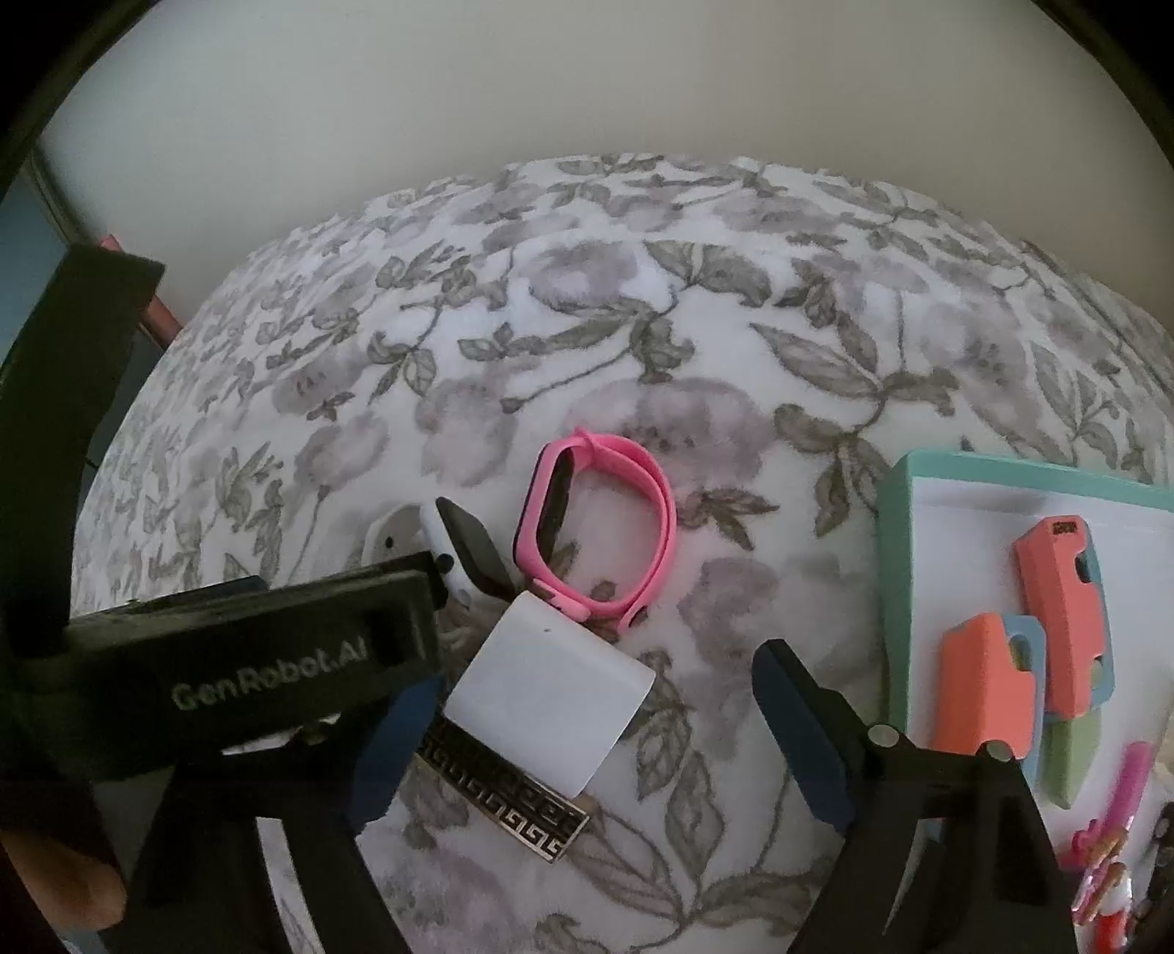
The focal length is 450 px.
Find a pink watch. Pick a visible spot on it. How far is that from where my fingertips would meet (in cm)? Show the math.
Where the fingertips would meet: pixel (598, 641), depth ≈ 12.9 cm
Pink watch: pixel (613, 455), depth ≈ 14.8 cm
Forward = object depth - fingertip depth = 14.8 - 12.9 = 1.9 cm
Right of the fingertips ≈ 0.5 cm
Down from the fingertips ≈ -5.7 cm
Total distance = sqrt(forward^2 + right^2 + down^2) = sqrt(1.9^2 + 0.5^2 + (-5.7)^2) = 6.0 cm
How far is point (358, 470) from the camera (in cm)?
19.1
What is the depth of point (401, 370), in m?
0.21
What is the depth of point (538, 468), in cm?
14.7
